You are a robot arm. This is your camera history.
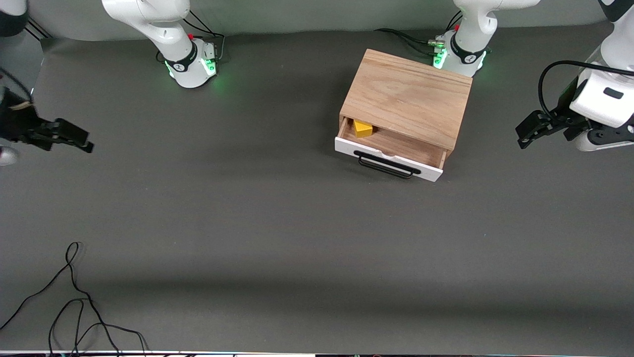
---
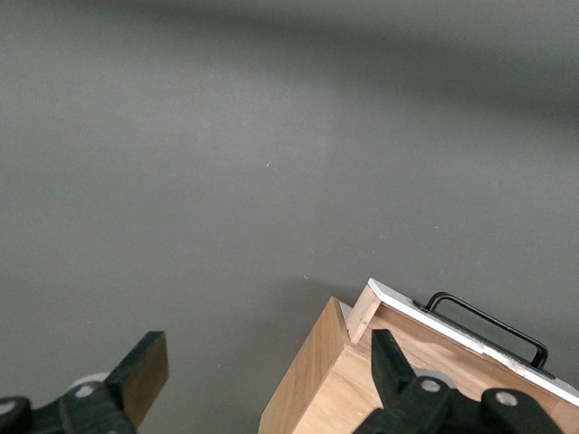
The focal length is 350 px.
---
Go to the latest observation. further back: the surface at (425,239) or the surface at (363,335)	the surface at (425,239)
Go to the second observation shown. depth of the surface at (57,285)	633 mm
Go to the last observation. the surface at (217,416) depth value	640 mm
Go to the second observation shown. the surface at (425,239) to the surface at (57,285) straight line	663 mm
